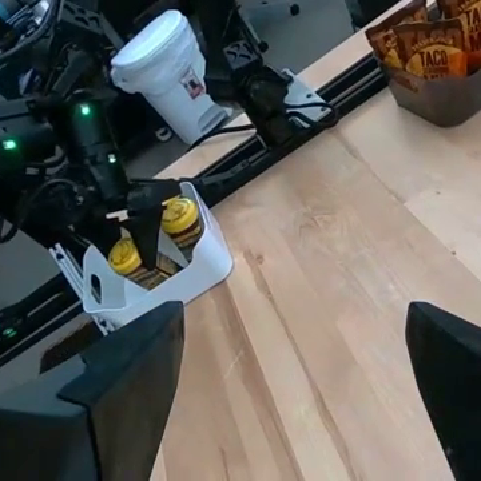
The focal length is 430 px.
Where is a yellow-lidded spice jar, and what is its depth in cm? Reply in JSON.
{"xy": [126, 262], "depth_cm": 51.7}
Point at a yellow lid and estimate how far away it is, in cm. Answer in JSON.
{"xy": [182, 211], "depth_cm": 53.3}
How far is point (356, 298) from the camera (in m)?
0.467
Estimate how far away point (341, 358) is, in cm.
43.5
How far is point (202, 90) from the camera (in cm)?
237.5
